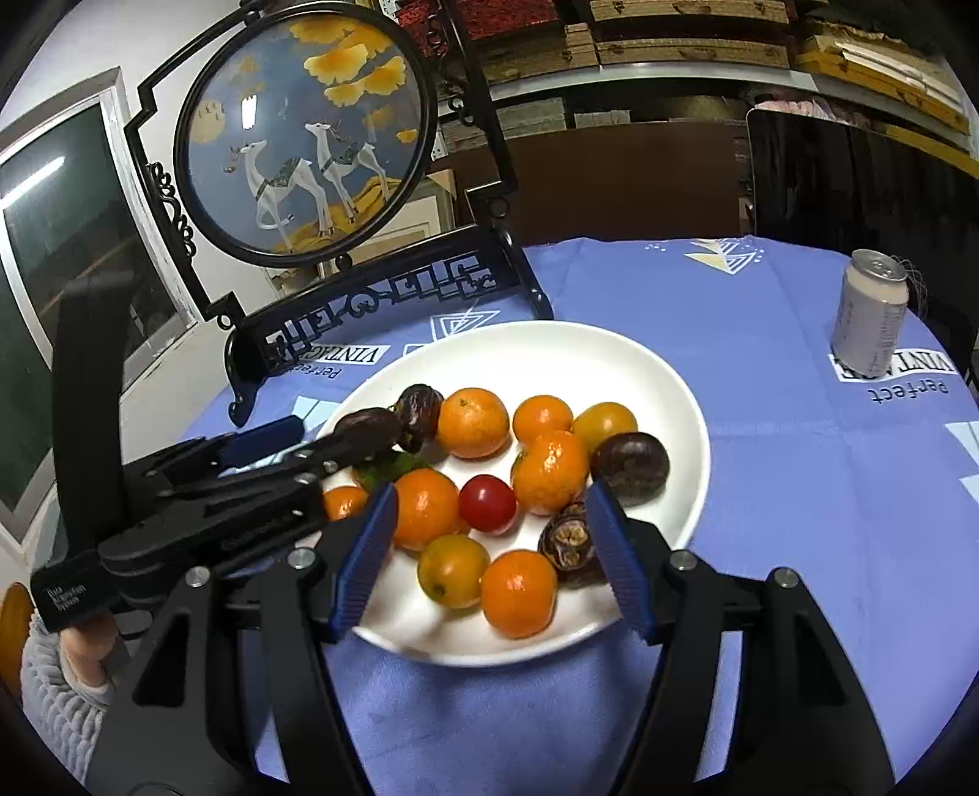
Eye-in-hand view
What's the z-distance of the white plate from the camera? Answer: About 0.290 m
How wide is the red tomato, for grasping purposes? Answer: About 0.034 m
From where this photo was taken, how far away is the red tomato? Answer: About 0.179 m
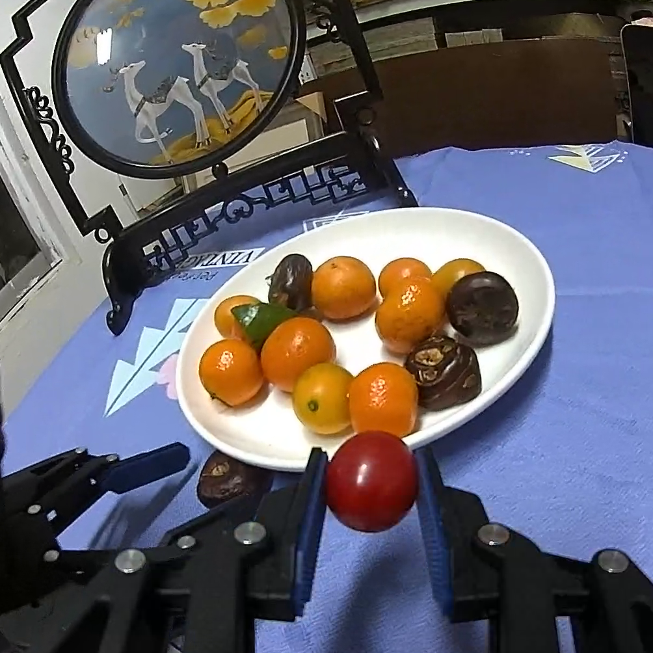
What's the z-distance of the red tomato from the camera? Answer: About 0.104 m
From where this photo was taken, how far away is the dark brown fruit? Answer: About 0.192 m
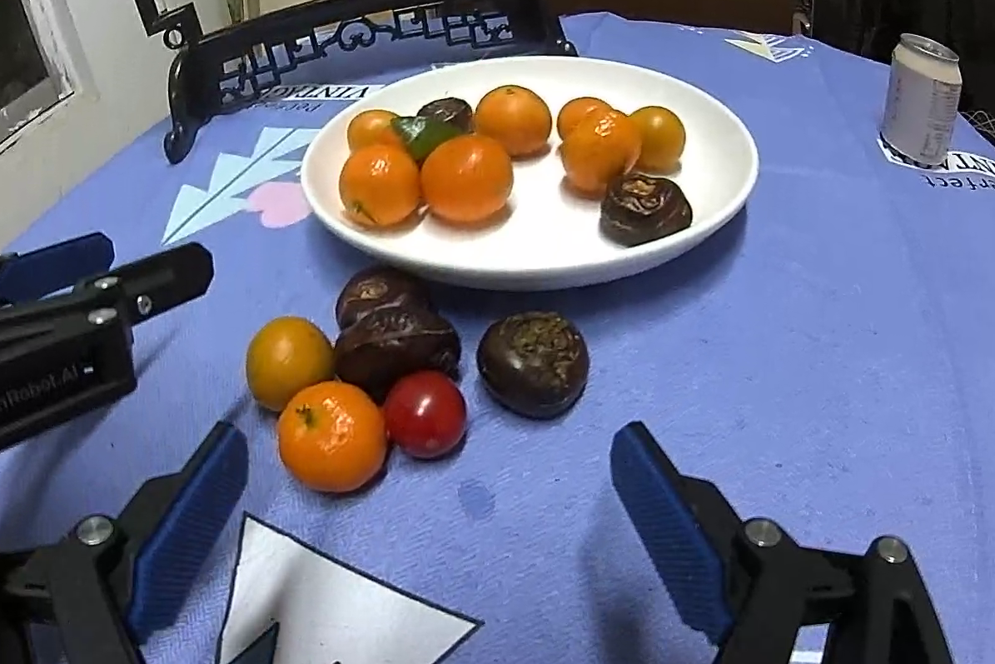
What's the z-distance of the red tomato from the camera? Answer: About 0.162 m
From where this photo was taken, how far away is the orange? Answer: About 0.155 m
